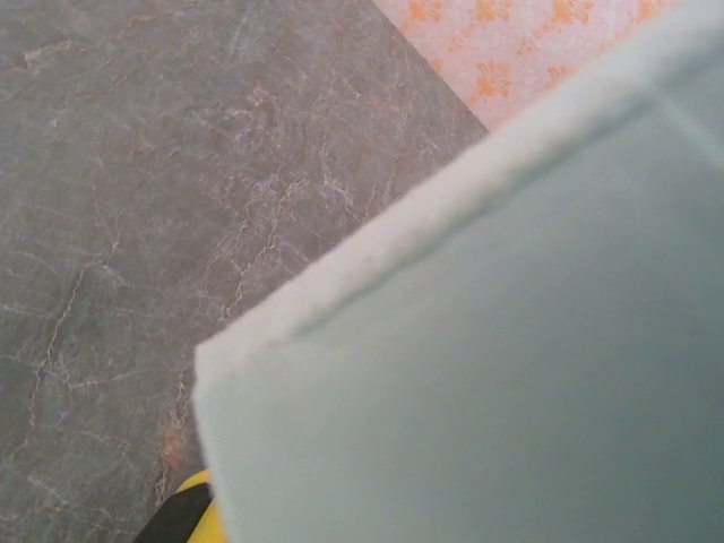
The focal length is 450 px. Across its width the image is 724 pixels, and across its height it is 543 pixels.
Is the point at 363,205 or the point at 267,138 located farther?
the point at 363,205

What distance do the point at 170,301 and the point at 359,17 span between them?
18.03 inches

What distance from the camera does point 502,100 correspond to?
600mm

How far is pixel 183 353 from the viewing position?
0.659 feet

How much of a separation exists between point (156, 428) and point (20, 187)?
12.1 centimetres

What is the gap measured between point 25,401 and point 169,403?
1.96 inches

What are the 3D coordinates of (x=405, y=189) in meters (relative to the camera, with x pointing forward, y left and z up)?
(0.391, -0.043, 0.073)

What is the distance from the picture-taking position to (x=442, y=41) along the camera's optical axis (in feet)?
1.965

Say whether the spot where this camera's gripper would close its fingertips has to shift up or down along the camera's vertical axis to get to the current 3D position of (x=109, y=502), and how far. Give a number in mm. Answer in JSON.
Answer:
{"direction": "down", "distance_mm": 48}

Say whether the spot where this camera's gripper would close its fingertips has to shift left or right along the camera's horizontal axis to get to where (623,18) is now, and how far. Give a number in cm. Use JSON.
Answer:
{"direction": "right", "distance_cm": 30.7}

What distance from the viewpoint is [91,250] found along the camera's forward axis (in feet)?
0.650

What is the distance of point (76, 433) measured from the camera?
16.2 centimetres

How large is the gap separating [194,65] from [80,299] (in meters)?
0.194

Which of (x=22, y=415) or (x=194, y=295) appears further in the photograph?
(x=194, y=295)

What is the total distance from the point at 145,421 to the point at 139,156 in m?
0.141

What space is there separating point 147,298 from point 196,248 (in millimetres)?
40

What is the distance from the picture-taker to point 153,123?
0.256 meters

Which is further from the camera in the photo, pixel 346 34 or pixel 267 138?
pixel 346 34

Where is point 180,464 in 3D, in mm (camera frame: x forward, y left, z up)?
(178, 71, -77)

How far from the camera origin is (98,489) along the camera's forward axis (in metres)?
0.158

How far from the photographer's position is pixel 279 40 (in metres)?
0.389

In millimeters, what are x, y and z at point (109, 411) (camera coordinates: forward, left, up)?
(172, 96, -54)

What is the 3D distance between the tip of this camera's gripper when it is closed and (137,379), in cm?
12.9

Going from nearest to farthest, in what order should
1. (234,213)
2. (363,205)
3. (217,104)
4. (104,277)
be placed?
(104,277) → (234,213) → (217,104) → (363,205)

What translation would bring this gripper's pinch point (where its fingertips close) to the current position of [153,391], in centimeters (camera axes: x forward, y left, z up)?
(9.1, 8.6, -1.5)

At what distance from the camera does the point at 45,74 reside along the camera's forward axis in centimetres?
22.9

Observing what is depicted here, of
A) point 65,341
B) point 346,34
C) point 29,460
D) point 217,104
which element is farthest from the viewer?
point 346,34
